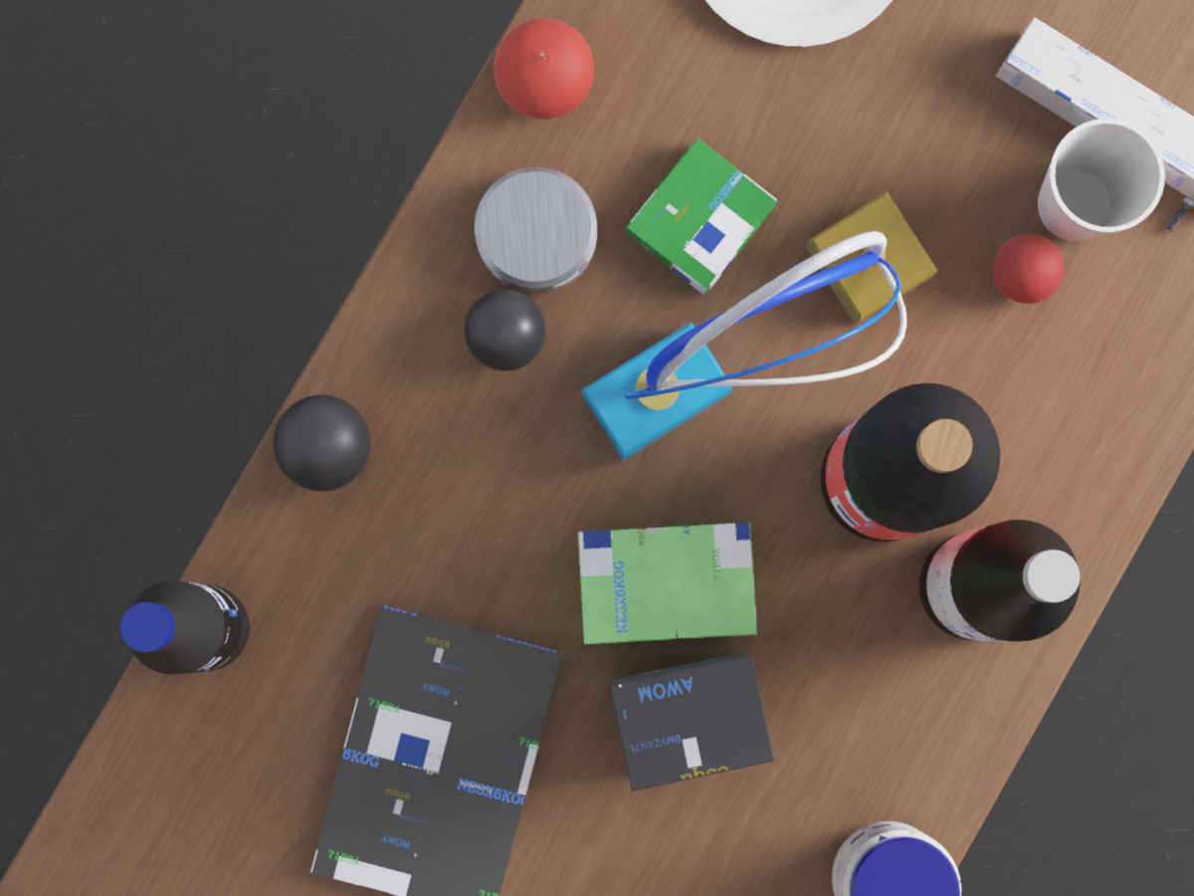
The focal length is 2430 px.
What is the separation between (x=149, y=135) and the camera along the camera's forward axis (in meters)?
2.47

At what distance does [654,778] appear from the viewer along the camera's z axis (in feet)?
5.03

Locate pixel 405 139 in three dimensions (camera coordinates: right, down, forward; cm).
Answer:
(-19.5, -31.3, 247.3)

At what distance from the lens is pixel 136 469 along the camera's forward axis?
2448mm

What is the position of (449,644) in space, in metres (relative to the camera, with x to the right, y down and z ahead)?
(-0.102, 0.136, 1.685)

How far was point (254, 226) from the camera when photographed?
2466 mm

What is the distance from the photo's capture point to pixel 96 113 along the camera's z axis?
8.121 feet

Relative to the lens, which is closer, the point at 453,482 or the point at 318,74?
the point at 453,482

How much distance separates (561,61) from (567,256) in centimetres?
13.3

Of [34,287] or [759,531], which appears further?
[34,287]

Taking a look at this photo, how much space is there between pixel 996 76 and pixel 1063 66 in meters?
0.06

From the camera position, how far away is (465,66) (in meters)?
2.48

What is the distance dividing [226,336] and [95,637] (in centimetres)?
33.0

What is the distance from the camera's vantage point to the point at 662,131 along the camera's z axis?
1.73m

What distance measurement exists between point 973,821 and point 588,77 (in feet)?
1.91

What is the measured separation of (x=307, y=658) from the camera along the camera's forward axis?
66.80 inches

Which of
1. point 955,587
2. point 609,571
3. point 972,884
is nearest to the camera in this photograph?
point 955,587
